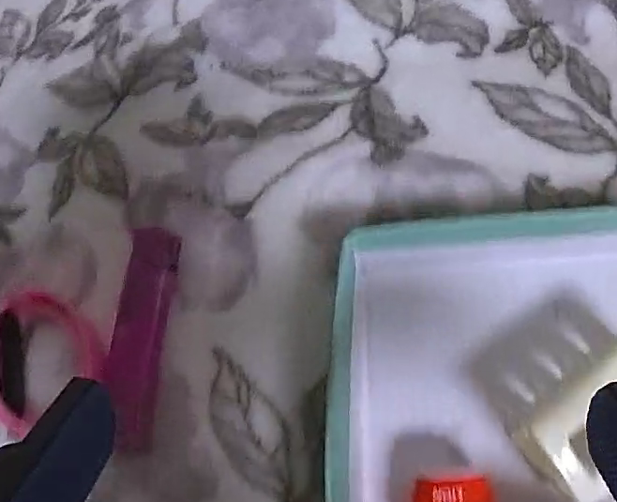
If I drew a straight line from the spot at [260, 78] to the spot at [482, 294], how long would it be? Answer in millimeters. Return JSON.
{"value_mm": 127}
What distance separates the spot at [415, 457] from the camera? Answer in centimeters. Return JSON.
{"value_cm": 17.4}
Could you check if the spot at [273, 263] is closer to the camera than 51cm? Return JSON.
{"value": true}
